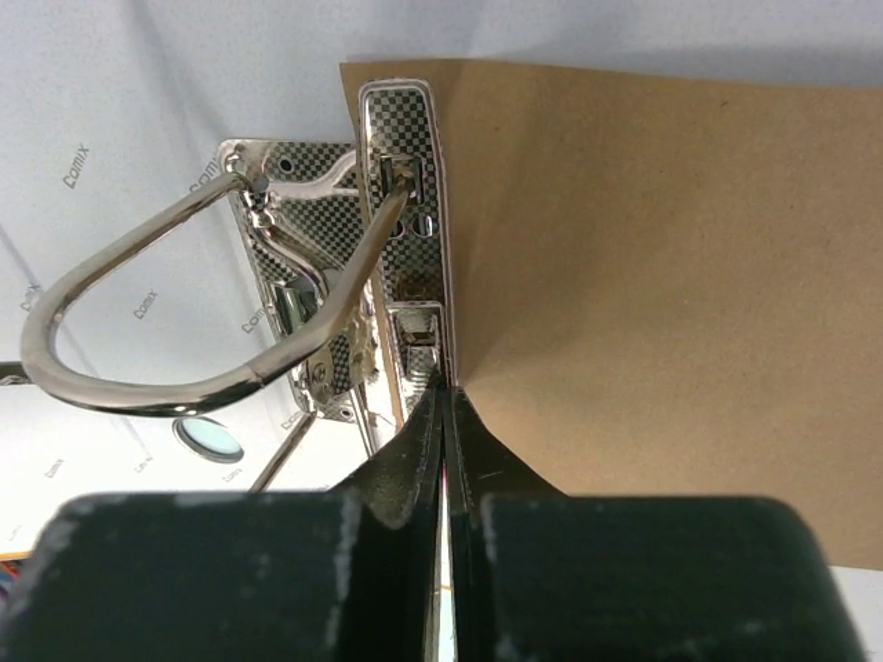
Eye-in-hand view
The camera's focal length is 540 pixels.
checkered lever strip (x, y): (402, 166)
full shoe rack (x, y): Full shoe rack not visible
